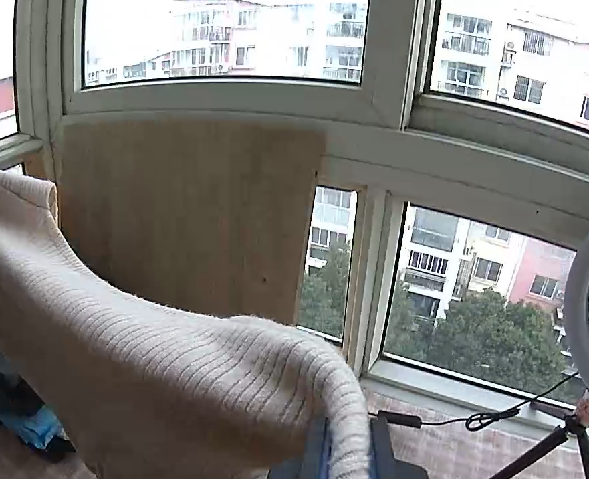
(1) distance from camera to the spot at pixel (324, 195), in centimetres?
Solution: 61.2 cm.
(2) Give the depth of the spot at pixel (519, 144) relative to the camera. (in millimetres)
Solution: 404 mm.
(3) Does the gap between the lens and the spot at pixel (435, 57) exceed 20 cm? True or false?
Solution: True.
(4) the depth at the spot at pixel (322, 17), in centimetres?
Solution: 47.2 cm.
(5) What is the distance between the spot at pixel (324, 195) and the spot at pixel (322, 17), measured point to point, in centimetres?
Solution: 26.1 cm.
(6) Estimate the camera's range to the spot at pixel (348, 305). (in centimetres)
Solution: 63.0 cm.
